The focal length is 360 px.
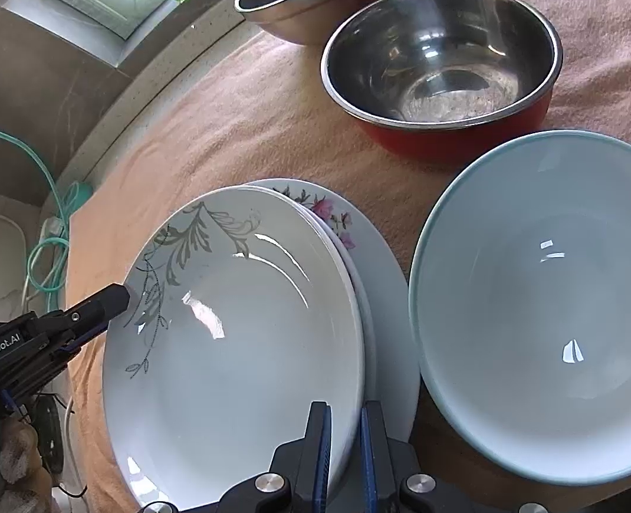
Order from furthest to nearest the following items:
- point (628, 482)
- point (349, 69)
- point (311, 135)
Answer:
1. point (311, 135)
2. point (349, 69)
3. point (628, 482)

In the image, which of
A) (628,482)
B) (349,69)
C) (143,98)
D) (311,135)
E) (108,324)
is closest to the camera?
(628,482)

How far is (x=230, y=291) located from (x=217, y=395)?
2.28 inches

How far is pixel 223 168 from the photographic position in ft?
0.885

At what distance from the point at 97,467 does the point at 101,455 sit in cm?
2.1

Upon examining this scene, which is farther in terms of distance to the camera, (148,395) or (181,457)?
(148,395)

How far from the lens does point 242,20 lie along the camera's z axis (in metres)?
0.439

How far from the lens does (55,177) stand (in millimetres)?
569

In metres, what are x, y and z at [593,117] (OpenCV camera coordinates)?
(0.143, -0.082, 0.142)

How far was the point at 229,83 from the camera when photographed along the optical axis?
12.62 inches

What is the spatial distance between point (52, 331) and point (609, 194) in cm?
25.3

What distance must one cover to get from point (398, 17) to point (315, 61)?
0.103m

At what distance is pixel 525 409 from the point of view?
9.6cm

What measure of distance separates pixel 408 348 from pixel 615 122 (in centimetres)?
16.3

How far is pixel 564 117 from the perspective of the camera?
15.1cm

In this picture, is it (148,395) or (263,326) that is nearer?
(263,326)

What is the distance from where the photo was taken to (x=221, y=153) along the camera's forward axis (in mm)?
280

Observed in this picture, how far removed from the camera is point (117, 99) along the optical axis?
0.489 metres

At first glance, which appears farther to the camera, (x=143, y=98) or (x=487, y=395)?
(x=143, y=98)

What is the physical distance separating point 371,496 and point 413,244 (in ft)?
0.415

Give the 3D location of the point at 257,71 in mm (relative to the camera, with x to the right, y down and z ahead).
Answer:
(-54, -169, 297)

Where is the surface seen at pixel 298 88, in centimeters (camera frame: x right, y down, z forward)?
(-1.5, -12.8, 25.4)

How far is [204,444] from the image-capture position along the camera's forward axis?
0.178 m
